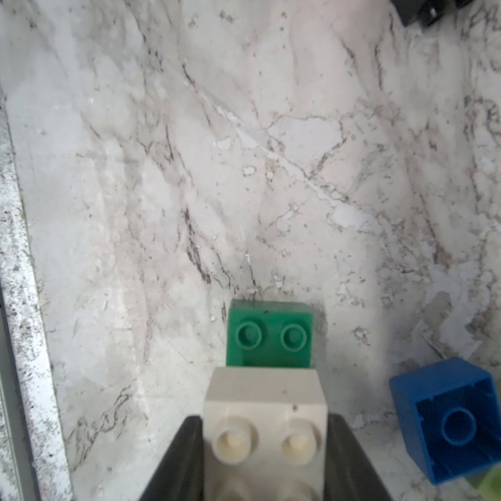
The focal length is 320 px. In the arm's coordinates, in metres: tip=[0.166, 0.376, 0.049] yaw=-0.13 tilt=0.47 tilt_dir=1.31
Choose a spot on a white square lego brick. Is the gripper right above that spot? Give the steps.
White square lego brick: pixel (264, 412)
Where the gripper would land: (257, 437)
Error right in the image ≈ 0.000 m
Error up in the image ≈ 0.013 m
Image right, in the arm's axes = (cos(yaw), sin(yaw)) = (cos(-0.13), sin(-0.13)) = (0.992, -0.130)
Image up, in the arm's axes = (-sin(yaw), cos(yaw)) = (0.130, 0.992)
Move = error right × image right + error up × image up = 0.000 × (0.992, -0.130) + 0.013 × (0.130, 0.992) = (0.002, 0.013) m
Target = tip + move = (0.166, 0.376) + (0.002, 0.013) = (0.168, 0.389) m
Length of the move = √(0.002² + 0.013²) = 0.013 m
Lined up (within 0.02 m)? 0.013 < 0.02, so yes
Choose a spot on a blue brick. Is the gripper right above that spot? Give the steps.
Blue brick: pixel (446, 404)
Where the gripper would land: (257, 437)
Error right in the image ≈ 0.074 m
Error up in the image ≈ -0.003 m
Image right, in the arm's axes = (cos(yaw), sin(yaw)) = (cos(-0.13), sin(-0.13)) = (0.992, -0.130)
Image up, in the arm's axes = (-sin(yaw), cos(yaw)) = (0.130, 0.992)
Move = error right × image right + error up × image up = 0.074 × (0.992, -0.130) + (-0.003) × (0.130, 0.992) = (0.073, -0.013) m
Target = tip + move = (0.166, 0.376) + (0.073, -0.013) = (0.239, 0.363) m
Length of the move = √(0.073² + (-0.013)²) = 0.074 m
Lined up (within 0.02 m)? 0.074 ≥ 0.02, so no
